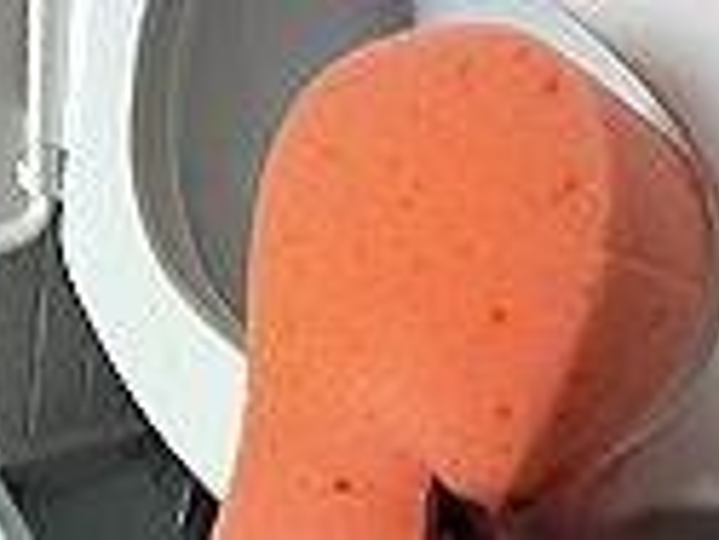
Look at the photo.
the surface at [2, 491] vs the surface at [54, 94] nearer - The surface at [54, 94]
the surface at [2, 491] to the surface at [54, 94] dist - 0.699 meters
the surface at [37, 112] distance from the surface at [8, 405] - 0.637 meters
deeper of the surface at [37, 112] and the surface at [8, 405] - The surface at [8, 405]
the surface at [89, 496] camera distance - 0.938 meters
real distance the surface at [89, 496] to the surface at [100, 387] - 0.222 meters
